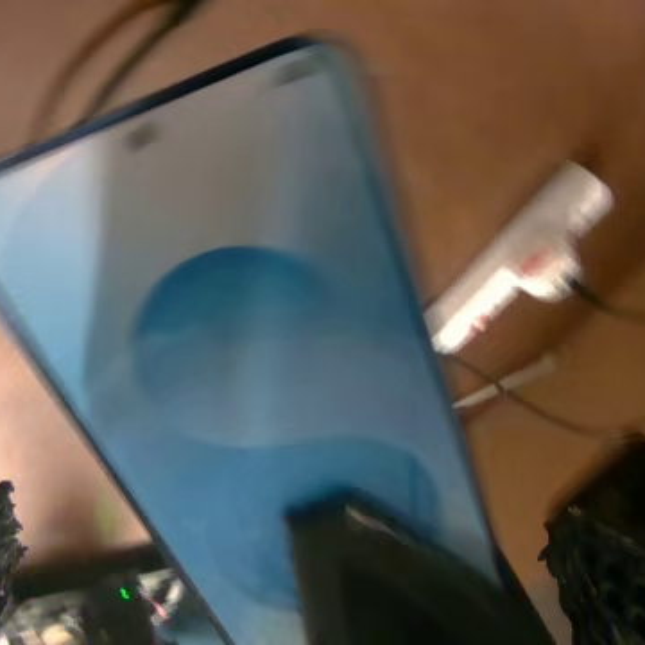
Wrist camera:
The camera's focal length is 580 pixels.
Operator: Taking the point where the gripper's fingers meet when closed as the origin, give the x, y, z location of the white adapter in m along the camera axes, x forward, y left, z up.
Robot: (0.395, -0.197, 0.085)
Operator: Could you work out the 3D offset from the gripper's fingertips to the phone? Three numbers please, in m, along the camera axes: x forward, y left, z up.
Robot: (0.009, 0.020, 0.047)
